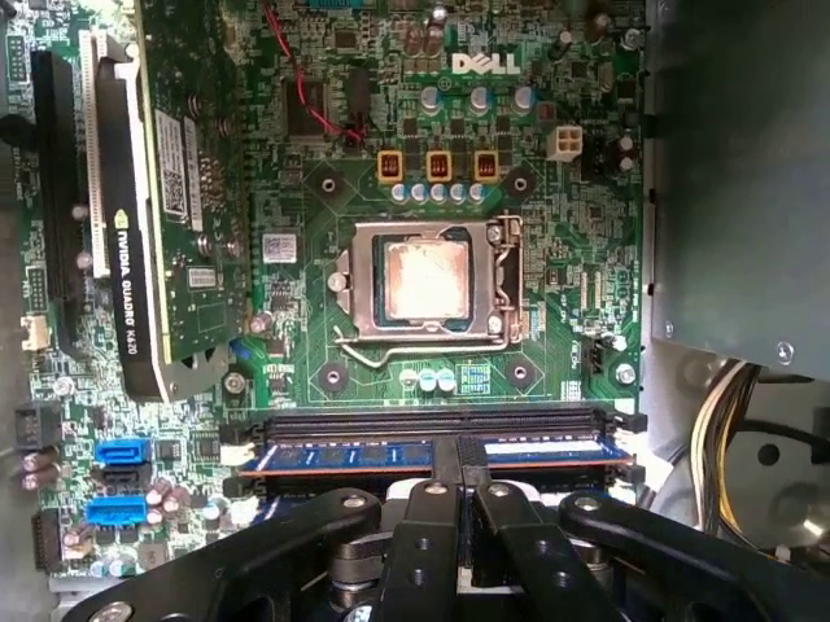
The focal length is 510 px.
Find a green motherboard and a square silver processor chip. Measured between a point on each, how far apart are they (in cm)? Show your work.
Green motherboard: at (424, 245), depth: about 19.7 cm
Square silver processor chip: at (424, 271), depth: about 19.8 cm
Offset in the image plane: about 1.0 cm
Depth offset = 19.8 - 19.7 = 0.1 cm
Straight-line distance = sqrt(offset in the image plane^2 + depth offset^2) = sqrt(1.0^2 + 0.1^2) = 1.0 cm
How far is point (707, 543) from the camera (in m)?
0.093
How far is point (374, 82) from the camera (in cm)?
19.6
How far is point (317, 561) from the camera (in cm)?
10.2
